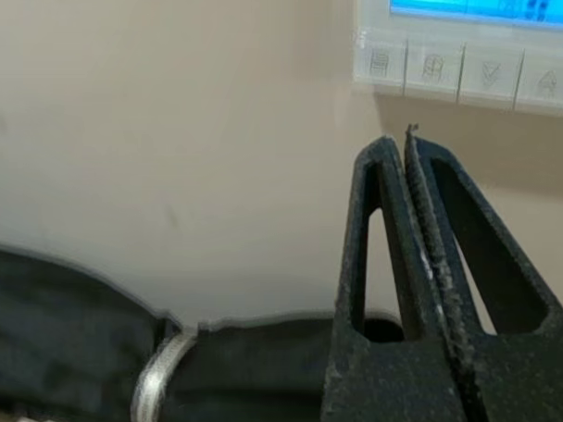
- Check whether the spot at (226,346) lies at a greater depth than the buttons at pixel (490,76). Yes or no?
- Yes
- For this image, is the spot at (64,274) less than 500 millimeters away from the camera? Yes or no?
- Yes
- When you look at this photo, can you tell me which of the two, the spot at (444,196) or the spot at (105,102), is positioned farther away from the camera that took it?
- The spot at (105,102)
- Distance of the spot at (226,346) relative to the buttons at pixel (490,76)?
- Roughly 150 millimeters
- Checking: how far is the spot at (231,373) from my camera right now?
- Roughly 240 millimeters
- Is the spot at (117,170) further back in the scene than the spot at (474,4)? Yes or no?
- Yes
